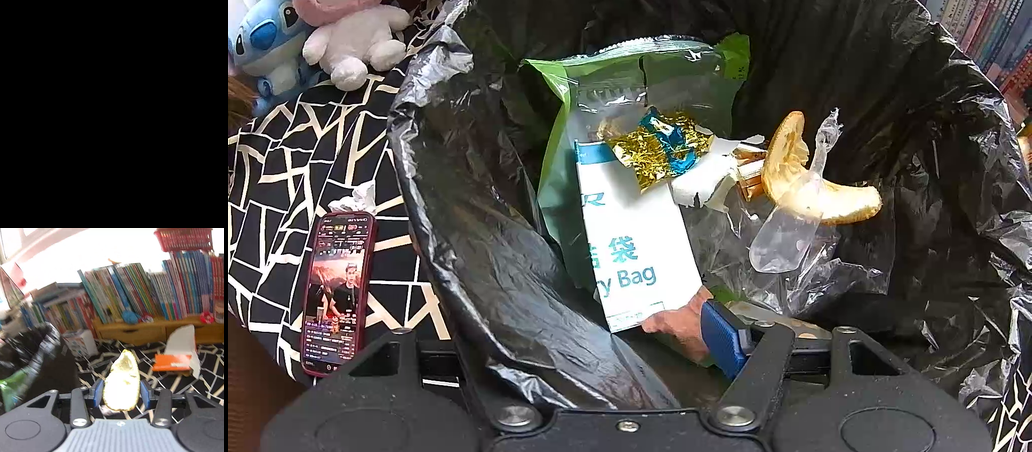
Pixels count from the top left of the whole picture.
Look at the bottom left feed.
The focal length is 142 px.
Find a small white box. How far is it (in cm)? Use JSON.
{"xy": [80, 343], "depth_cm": 50.8}
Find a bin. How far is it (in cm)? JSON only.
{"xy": [28, 349], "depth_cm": 30.6}
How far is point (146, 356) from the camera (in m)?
0.47
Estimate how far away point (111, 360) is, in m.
0.48
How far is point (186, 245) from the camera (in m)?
0.32
